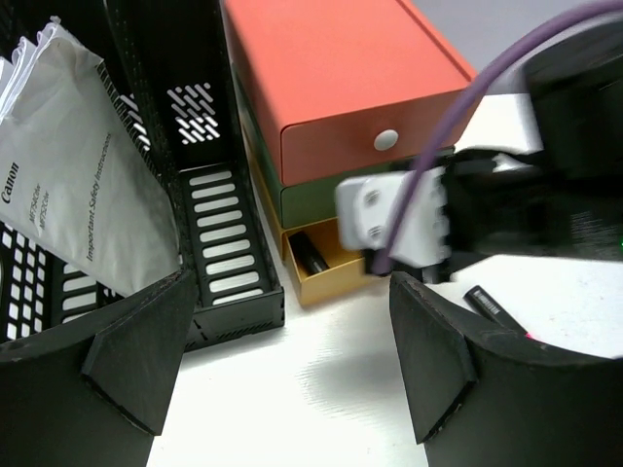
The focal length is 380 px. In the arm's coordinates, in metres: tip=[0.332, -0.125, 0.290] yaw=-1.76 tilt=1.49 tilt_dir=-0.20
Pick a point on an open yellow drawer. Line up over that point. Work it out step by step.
Open yellow drawer: at (331, 277)
Where the gripper would land: (280, 413)
Gap right in the picture ~ 0.049 m
Gap up in the picture ~ 0.123 m
Picture right, in the arm's axes = (cos(yaw), sin(yaw)) = (cos(-1.76), sin(-1.76)) = (-0.188, -0.982)
Picture up, in the arm's axes = (-sin(yaw), cos(yaw)) = (0.982, -0.188)
Move = gap right * picture right + gap up * picture up = 0.049 * (-0.188, -0.982) + 0.123 * (0.982, -0.188) = (0.112, -0.071) m
New position = tip + move = (0.332, -0.125) + (0.112, -0.071) = (0.444, -0.196) m
Distance to move = sqrt(0.112**2 + (-0.071)**2) = 0.133 m
Lined up before moving (within 0.02 m)? 0.133 >= 0.02, so no
